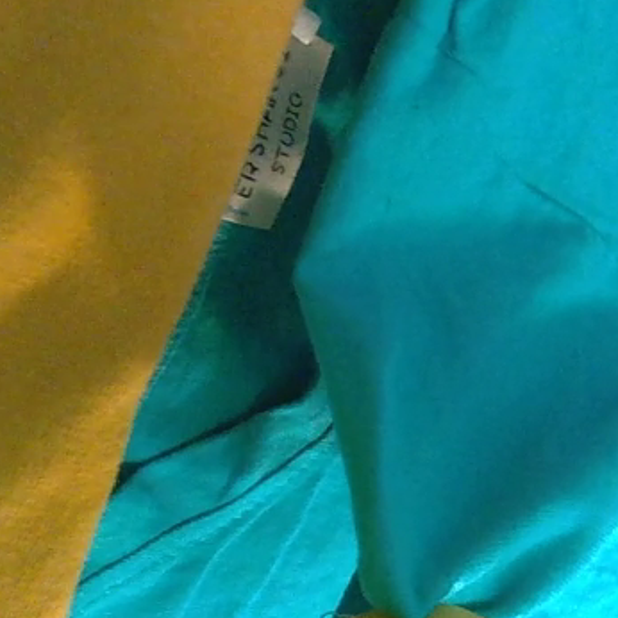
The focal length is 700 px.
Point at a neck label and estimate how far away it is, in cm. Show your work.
Location: (272, 140)
Opposite edges: (249, 225), (318, 36)
Span in pixels = sqrt((318 - 249)^2 + (225 - 36)^2) = 201 px
Real span: about 4.0 cm
Distance = focal length * real span / span in pixels = 700 * 4.0 / 201 = 13.9 cm
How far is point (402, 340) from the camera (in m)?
0.15
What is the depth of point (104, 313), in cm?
7.9
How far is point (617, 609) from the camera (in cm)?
26.5
